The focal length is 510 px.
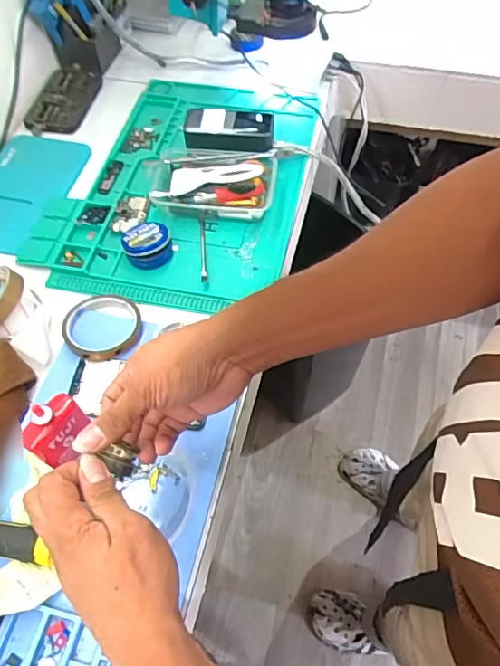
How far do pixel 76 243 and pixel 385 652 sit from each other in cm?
101.6

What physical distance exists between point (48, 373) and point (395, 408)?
1.02 metres

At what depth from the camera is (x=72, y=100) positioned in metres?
0.81

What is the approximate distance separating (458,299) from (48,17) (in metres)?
0.76

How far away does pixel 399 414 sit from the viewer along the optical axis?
4.471 feet

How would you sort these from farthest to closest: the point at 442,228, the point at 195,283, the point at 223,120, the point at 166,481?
1. the point at 223,120
2. the point at 195,283
3. the point at 166,481
4. the point at 442,228

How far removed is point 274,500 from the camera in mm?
1264

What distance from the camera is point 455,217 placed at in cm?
32.6

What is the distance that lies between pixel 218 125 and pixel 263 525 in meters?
0.93

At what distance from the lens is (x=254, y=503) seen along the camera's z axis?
4.129 ft

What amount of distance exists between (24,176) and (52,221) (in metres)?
0.11

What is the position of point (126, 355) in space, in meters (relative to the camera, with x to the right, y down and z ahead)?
(-0.142, 0.025, 0.581)

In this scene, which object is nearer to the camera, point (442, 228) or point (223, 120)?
point (442, 228)

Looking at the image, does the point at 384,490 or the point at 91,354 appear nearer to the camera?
the point at 91,354

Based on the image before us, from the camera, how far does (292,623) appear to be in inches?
44.28

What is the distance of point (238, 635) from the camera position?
3.672ft

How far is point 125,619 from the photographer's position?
0.31m

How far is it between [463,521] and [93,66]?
2.849 feet

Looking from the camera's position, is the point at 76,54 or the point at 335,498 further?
the point at 335,498

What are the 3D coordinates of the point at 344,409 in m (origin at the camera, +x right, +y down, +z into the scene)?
(0.253, 0.205, 1.355)

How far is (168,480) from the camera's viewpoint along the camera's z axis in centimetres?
51.2

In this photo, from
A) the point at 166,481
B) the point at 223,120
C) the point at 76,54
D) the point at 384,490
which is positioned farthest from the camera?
the point at 384,490

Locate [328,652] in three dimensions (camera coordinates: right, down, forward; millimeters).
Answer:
(170, 696, 1100)
